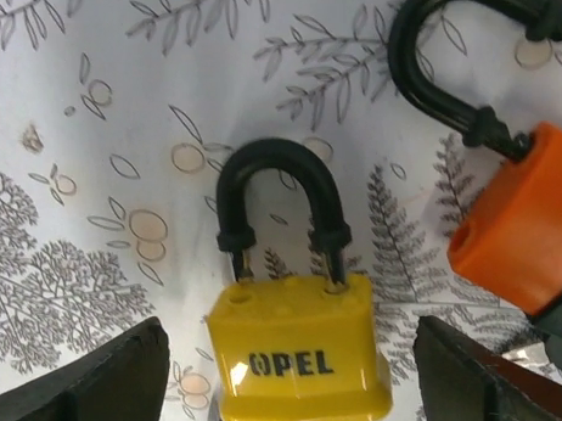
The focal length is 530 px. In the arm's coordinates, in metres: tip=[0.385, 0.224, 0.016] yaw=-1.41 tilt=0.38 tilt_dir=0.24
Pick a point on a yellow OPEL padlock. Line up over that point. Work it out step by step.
Yellow OPEL padlock: at (297, 348)
Spot straight below the gripper: (290, 327)
Error right in the picture ≈ 0.002 m
Error up in the picture ≈ 0.002 m
Picture right, in the arm's axes = (cos(yaw), sin(yaw)) = (cos(-1.41), sin(-1.41)) = (0.160, -0.987)
Picture up, in the arm's axes = (-sin(yaw), cos(yaw)) = (0.987, 0.160)
Move = error right · picture right + error up · picture up = 0.002 · (0.160, -0.987) + 0.002 · (0.987, 0.160) = (0.002, -0.002) m
Target = tip + move = (0.385, 0.224) + (0.002, -0.002) = (0.387, 0.222) m
Length of the move = √(0.002² + (-0.002)²) = 0.003 m
Lined up before the move (within 0.02 m)? 0.003 < 0.02, so yes
